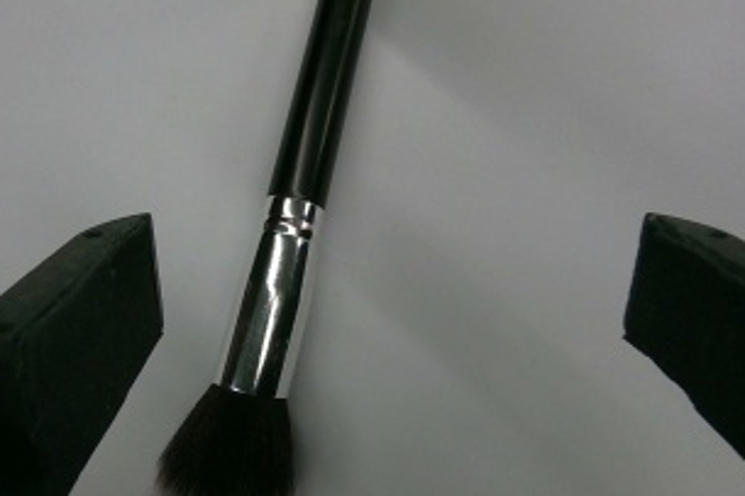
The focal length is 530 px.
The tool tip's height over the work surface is 45 millimetres.
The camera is 155 millimetres above the work surface.
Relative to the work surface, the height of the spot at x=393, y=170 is 0 millimetres.
